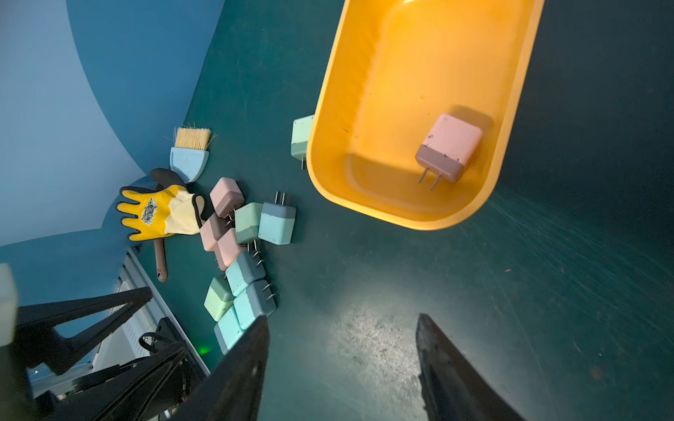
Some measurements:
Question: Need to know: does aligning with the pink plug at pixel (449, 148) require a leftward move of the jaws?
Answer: no

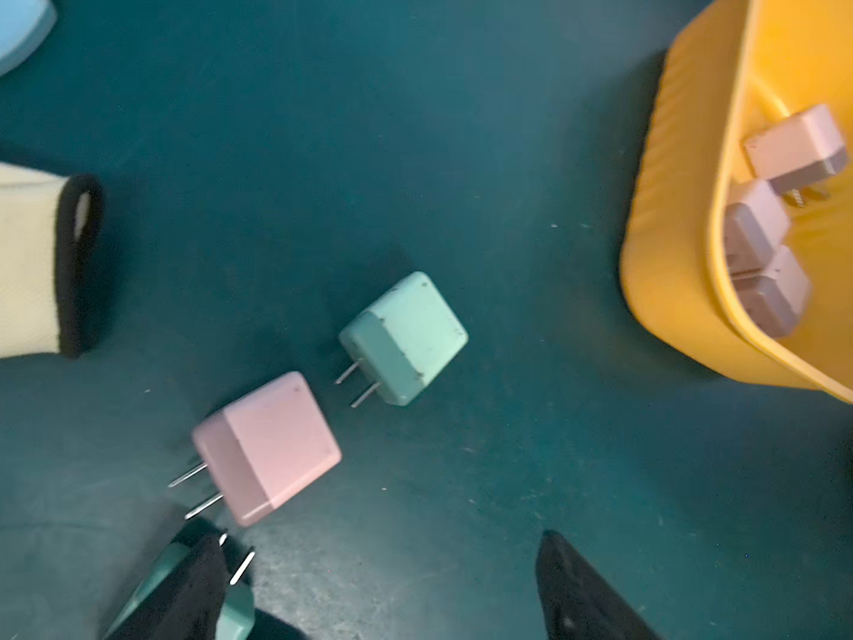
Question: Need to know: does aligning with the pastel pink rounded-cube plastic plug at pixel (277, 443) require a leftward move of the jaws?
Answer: yes

